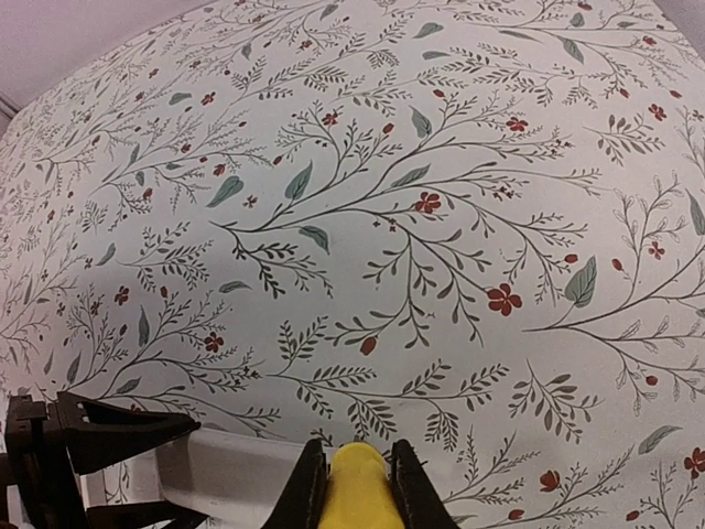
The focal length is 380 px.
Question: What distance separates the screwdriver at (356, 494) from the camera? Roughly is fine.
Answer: 7 centimeters or so.

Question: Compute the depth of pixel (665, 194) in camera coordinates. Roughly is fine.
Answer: Roughly 19 centimeters from the viewpoint.

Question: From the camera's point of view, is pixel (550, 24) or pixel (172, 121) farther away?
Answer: Pixel (172, 121) is deeper.

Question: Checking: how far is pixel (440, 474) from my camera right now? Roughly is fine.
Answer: Estimated at 17 centimeters.

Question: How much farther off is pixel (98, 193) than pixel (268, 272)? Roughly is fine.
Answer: About 8 centimeters.

